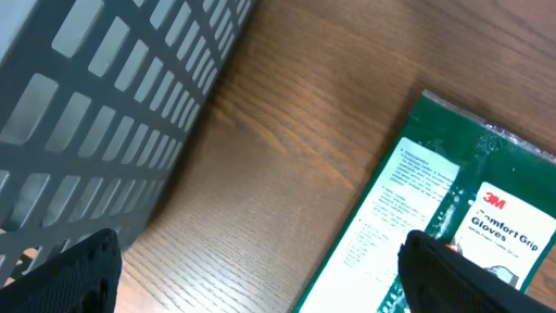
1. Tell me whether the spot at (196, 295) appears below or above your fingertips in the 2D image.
below
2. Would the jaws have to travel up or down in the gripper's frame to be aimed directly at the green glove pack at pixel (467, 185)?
down
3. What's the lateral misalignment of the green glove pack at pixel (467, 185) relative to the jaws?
right: 0.169 m
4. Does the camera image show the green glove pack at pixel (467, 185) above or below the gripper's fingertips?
above
